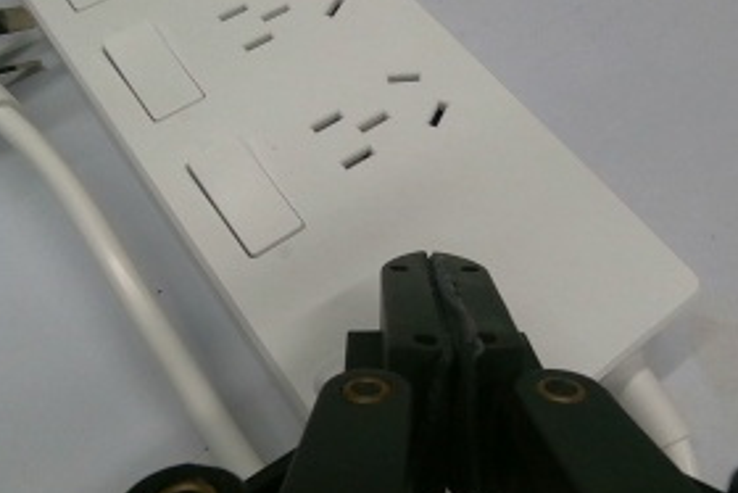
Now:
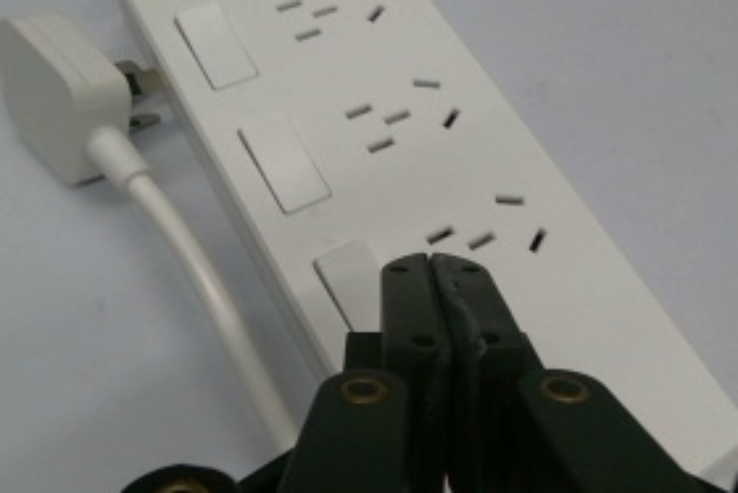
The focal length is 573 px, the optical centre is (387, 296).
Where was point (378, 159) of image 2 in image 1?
[255, 56]
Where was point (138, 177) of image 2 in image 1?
out of view
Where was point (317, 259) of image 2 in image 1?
[189, 161]
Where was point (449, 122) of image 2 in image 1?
[334, 12]
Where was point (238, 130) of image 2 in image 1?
[102, 47]
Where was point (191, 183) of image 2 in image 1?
[78, 124]
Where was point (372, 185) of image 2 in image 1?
[250, 82]
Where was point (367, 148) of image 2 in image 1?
[244, 47]
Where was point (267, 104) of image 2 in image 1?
[133, 18]
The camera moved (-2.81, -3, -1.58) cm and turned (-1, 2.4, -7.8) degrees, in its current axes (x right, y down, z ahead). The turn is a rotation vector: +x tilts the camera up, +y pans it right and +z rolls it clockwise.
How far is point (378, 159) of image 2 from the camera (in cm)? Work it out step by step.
Same point in image 1: (255, 56)
Lens distortion: small
Without the rotation = (255, 56) rotated by (1, -2.4, 7.8) degrees = (264, 24)
Shift in y = 24 − 159 = -135 px
Pixels from centre = 24 − 296 = -272 px
Depth = (focal length × move down − pixels from centre × move ahead) ÷ shift = (573 × (-3) − (-272) × (-1.58)) ÷ (-135) = (-1719 − 429.76) ÷ (-135) = -2148.76 ÷ (-135) = 15.9 cm
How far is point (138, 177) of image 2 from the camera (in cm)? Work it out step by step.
Same point in image 1: out of view, so can't triangulate
Depth by eye ≈ 15.0 cm
